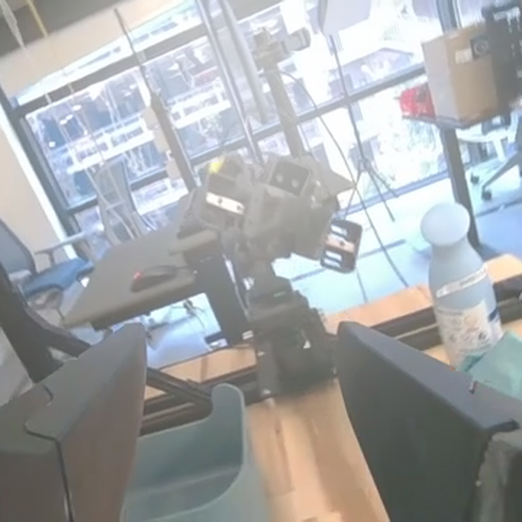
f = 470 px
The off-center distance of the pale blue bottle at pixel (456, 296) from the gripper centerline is 0.249 m to the right.
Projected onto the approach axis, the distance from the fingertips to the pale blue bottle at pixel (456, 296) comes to 0.343 m.
